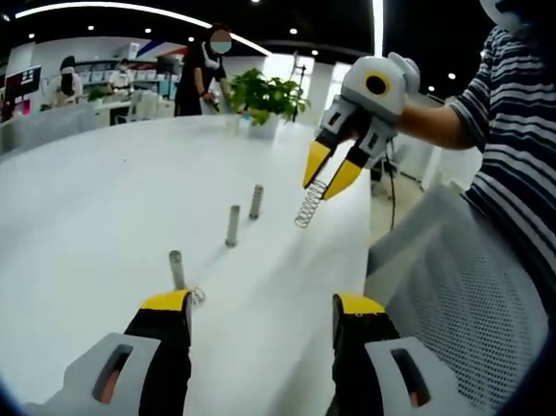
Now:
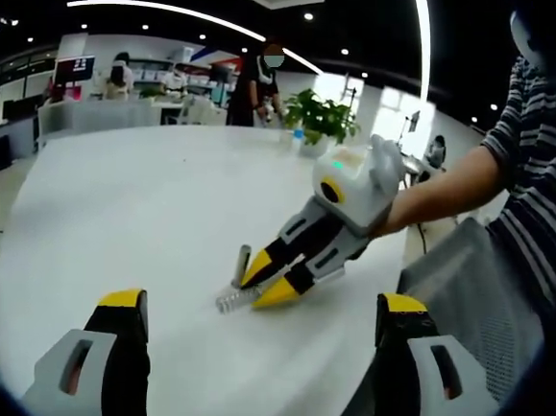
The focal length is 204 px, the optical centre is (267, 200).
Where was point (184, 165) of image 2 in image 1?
[126, 165]
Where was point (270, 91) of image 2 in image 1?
[217, 76]
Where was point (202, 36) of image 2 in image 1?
[147, 30]
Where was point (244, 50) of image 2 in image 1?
[190, 39]
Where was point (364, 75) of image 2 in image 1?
[314, 52]
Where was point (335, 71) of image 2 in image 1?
[284, 51]
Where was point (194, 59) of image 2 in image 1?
[140, 55]
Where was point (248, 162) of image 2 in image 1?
[192, 151]
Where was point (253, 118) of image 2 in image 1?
[200, 106]
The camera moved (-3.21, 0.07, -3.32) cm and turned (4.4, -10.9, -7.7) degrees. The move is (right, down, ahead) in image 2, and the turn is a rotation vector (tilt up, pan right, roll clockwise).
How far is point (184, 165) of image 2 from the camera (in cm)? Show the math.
In image 1: (126, 165)
Lens distortion: too large to triangulate
Depth ~ 51.6 cm
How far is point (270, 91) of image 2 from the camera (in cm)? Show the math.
In image 1: (217, 76)
Lens distortion: too large to triangulate
Depth ~ 155.9 cm
